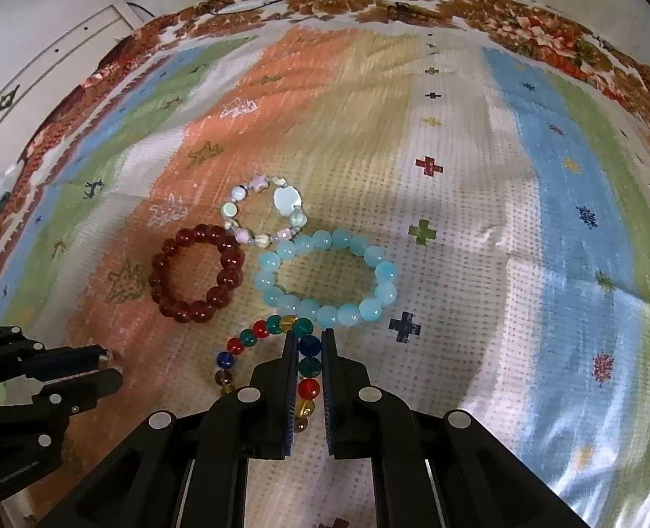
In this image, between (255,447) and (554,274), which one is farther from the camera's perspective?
(554,274)

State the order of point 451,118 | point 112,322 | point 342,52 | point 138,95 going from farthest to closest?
point 138,95 → point 342,52 → point 451,118 → point 112,322

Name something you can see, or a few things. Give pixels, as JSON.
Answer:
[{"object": "pale blue bead bracelet", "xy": [326, 277]}, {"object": "pastel shell bracelet", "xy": [263, 216]}, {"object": "multicoloured bead bracelet", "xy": [263, 328]}]

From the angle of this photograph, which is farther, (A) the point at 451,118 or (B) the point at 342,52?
(B) the point at 342,52

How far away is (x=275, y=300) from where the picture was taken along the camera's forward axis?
0.15 m

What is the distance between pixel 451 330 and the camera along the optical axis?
5.30 inches

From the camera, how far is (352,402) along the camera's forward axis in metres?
0.07

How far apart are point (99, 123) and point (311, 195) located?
466 millimetres

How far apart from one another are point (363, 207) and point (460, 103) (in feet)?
0.55

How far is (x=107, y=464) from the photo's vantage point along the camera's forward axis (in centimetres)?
3.9

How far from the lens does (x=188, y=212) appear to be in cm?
19.9

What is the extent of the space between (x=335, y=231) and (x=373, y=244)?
24mm

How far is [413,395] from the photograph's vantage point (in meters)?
0.12

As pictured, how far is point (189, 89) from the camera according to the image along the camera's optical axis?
0.31 metres

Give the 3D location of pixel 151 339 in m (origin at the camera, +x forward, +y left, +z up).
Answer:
(0.153, 0.109, -0.047)

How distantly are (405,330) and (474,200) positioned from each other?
0.10 m

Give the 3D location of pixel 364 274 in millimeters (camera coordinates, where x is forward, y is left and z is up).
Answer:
(156, -22, -6)

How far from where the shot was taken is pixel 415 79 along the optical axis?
0.25 metres
